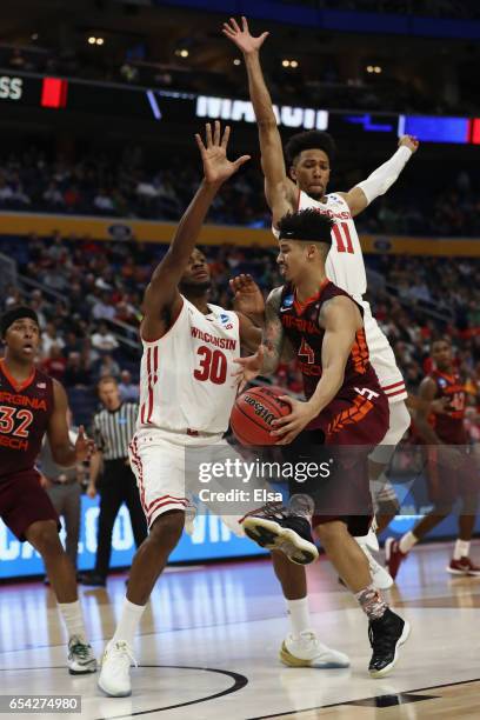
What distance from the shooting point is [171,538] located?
18.8ft

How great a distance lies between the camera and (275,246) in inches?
1130

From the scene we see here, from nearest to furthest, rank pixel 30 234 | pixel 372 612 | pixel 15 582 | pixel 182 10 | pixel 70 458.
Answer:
pixel 372 612 → pixel 70 458 → pixel 15 582 → pixel 30 234 → pixel 182 10

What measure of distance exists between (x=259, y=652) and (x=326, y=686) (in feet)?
4.25

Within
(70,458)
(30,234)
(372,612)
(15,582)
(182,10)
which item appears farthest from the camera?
(182,10)

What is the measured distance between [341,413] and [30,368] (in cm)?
214

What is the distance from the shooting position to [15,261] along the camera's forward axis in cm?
2323

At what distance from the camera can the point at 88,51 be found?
3161 centimetres

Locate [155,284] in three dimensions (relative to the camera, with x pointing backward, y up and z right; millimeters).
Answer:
(-5766, 378, -419)

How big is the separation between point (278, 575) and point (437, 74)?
32.1 m

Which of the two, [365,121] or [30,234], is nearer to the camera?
[30,234]

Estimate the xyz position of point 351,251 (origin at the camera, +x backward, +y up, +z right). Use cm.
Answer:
(-681, 64, 65)

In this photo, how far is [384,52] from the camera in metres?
35.4

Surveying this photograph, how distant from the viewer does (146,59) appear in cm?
3259

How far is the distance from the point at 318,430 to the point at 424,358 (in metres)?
18.2

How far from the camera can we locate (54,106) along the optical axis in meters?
26.0

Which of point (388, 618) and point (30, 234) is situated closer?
point (388, 618)

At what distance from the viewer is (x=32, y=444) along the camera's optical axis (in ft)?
22.1

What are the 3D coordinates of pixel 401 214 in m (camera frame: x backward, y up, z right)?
(-33.06, 4.15, 4.62)

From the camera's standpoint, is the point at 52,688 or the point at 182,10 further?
the point at 182,10

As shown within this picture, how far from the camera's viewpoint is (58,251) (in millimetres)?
23766

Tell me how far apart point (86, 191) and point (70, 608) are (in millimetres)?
22344

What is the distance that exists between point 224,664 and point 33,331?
221 centimetres
